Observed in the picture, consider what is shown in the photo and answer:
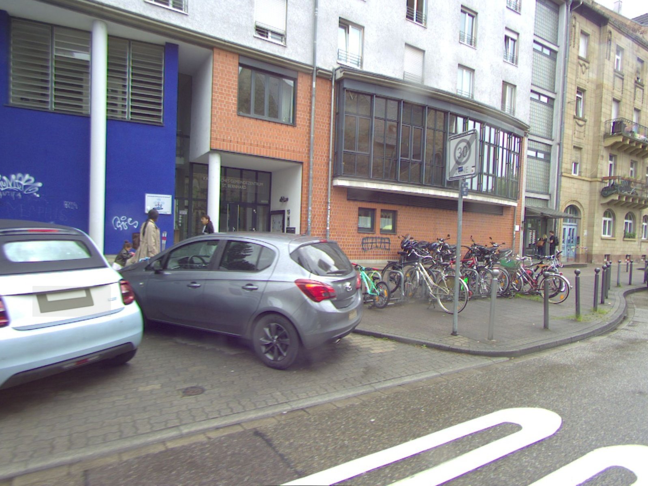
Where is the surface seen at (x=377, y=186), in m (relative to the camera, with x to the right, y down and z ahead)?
(2.22, -2.27, 16.89)

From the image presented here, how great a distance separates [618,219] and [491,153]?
30658mm

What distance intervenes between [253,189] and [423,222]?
811 centimetres

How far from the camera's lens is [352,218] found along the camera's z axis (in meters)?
16.9

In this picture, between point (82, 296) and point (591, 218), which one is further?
point (591, 218)

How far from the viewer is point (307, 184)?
15451mm

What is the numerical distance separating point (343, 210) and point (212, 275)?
39.3 ft

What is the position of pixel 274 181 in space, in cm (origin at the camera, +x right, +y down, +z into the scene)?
(-217, -257, 1725)

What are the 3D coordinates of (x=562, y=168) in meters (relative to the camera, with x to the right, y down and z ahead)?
(15.04, -4.53, 25.95)

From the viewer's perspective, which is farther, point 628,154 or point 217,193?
point 628,154

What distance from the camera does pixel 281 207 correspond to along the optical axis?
54.7 feet

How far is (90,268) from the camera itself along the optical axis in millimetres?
3833

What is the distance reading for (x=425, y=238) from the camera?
19.4 meters

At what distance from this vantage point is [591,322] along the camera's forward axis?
7.51 m

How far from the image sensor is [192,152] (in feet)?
49.3

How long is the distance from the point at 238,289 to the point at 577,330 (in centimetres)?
572

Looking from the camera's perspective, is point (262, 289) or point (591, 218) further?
point (591, 218)

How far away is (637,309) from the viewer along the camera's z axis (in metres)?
9.68

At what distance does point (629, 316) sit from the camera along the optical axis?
8860mm

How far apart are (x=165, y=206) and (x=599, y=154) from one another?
28.4 meters

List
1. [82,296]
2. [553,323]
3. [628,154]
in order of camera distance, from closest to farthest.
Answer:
1. [82,296]
2. [553,323]
3. [628,154]

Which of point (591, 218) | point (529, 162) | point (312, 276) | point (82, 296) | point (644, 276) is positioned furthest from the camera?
point (591, 218)

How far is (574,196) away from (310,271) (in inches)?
1112
